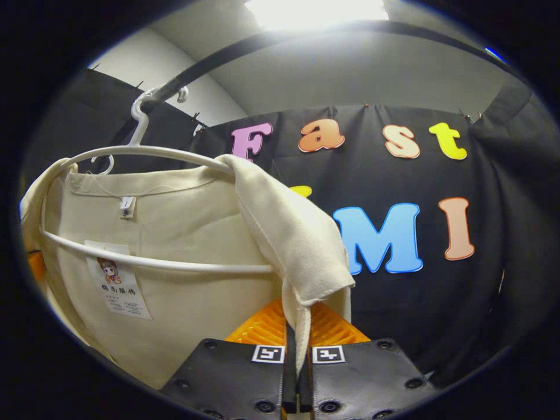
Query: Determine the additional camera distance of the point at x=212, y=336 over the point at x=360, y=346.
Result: about 5.6cm
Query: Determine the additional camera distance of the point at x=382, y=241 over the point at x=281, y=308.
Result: about 47.4cm
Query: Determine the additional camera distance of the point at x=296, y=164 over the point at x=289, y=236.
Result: about 70.8cm
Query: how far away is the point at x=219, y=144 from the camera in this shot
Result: about 106.5cm
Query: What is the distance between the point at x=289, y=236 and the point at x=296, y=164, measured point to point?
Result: about 75.4cm
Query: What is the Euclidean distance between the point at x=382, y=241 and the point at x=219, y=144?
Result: about 106.7cm
